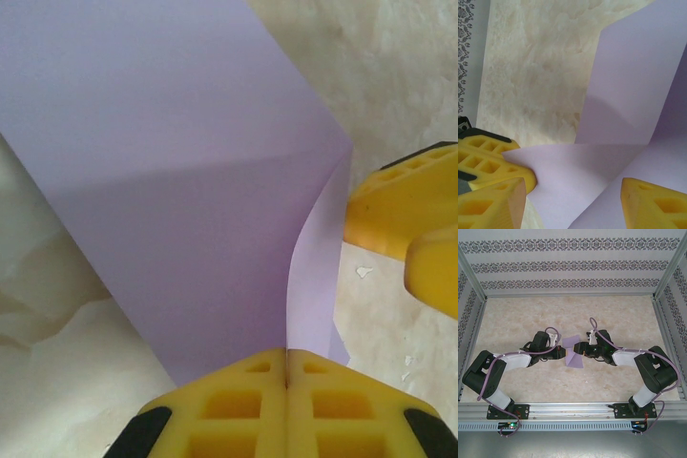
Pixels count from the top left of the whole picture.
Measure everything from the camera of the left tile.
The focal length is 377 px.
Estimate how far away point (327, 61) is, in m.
0.229
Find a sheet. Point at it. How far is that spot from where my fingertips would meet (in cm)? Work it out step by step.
Where the fingertips would meet: pixel (287, 369), depth ≈ 9.4 cm
Sheet: pixel (176, 191), depth ≈ 13.2 cm
Forward = object depth - fingertip depth = 13.2 - 9.4 = 3.8 cm
Right of the fingertips ≈ -3.9 cm
Down from the fingertips ≈ -4.9 cm
Straight-line distance = √(forward² + right² + down²) = √(3.8² + (-3.9)² + (-4.9)²) = 7.3 cm
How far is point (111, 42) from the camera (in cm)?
13.0
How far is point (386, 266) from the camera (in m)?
0.242
